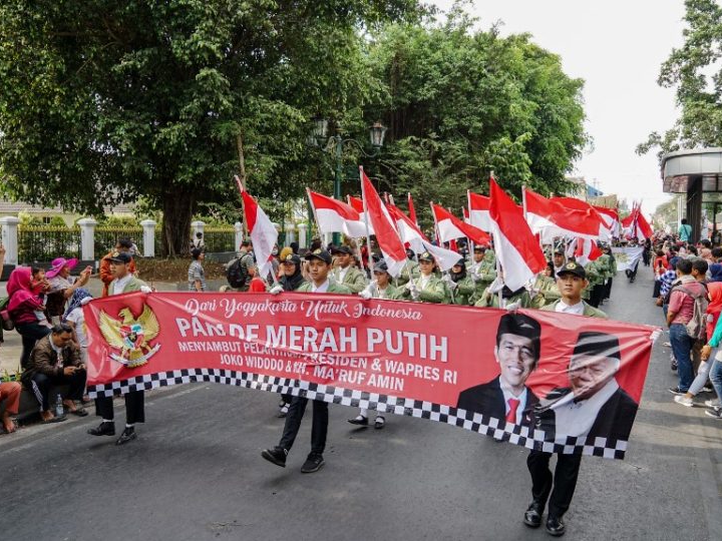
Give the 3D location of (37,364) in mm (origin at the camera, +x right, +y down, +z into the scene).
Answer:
(-3592, 1042, 7097)

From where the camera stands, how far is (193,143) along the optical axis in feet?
60.2

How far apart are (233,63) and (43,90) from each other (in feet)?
17.8

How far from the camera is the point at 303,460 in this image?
5.80 m

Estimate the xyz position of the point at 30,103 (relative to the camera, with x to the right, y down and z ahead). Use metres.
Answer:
(-8.94, -4.52, 17.28)

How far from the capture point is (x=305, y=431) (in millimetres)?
6716

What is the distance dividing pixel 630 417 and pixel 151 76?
60.5 ft

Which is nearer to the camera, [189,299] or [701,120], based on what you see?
[189,299]

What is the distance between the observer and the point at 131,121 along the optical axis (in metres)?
17.5

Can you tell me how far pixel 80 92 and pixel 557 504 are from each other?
682 inches

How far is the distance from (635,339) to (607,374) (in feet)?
0.98

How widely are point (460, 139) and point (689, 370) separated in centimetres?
2376

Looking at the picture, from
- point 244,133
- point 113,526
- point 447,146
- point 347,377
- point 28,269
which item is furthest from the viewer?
point 447,146

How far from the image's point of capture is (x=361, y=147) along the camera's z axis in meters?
29.2

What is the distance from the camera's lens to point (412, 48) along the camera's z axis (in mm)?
30618

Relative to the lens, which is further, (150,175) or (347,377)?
(150,175)

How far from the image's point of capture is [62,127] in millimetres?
18411

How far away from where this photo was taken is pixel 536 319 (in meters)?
4.73

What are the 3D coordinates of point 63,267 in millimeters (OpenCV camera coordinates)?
(-3896, -33, 8386)

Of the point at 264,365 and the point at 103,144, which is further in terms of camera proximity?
the point at 103,144

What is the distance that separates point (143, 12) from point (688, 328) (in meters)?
15.2

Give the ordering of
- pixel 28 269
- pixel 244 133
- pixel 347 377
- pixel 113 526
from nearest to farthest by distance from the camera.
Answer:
1. pixel 113 526
2. pixel 347 377
3. pixel 28 269
4. pixel 244 133

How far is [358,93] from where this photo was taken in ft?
77.0
